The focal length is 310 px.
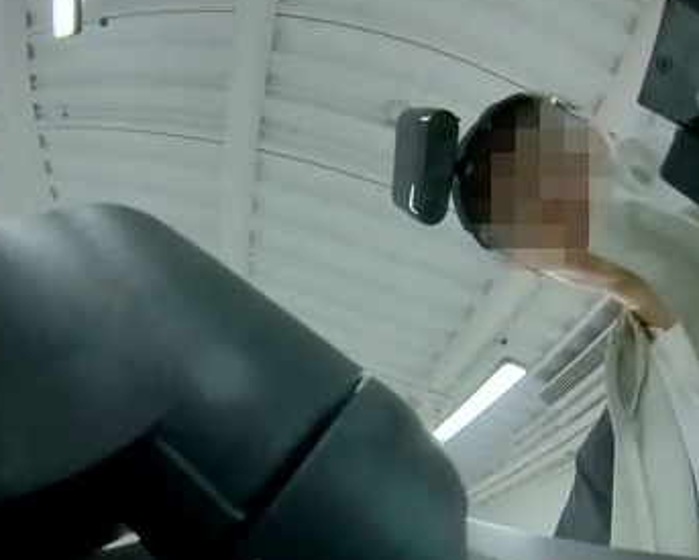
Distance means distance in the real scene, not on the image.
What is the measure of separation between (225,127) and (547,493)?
4047 millimetres

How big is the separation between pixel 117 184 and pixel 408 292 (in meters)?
2.272

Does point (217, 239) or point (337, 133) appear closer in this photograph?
point (337, 133)

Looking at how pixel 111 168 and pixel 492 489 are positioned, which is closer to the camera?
pixel 111 168

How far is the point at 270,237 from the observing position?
2.052 meters

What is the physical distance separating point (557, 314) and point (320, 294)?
166.1 cm

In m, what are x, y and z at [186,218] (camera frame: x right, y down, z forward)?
(-1.145, -0.476, 2.068)

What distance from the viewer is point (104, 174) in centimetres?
194.4

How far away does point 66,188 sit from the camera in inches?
80.39

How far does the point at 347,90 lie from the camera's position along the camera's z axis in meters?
1.505

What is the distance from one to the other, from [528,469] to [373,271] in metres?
2.407

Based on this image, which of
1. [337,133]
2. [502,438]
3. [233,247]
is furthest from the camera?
[502,438]

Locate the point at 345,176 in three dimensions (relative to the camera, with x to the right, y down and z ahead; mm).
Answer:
(-19, -587, 1754)

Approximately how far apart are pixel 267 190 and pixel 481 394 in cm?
198.6

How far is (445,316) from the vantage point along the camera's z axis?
2.125 m

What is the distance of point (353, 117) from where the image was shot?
5.167ft

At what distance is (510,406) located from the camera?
242.4cm

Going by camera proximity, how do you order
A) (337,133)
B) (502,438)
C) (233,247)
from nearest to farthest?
(337,133) → (233,247) → (502,438)

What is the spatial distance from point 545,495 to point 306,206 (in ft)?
11.306

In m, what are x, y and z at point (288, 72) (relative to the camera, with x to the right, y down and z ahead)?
(-0.291, -1.084, 1.492)

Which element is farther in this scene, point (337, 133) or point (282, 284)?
point (282, 284)

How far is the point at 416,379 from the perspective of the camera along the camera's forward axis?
2.514 m

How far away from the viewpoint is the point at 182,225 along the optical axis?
2.104 m
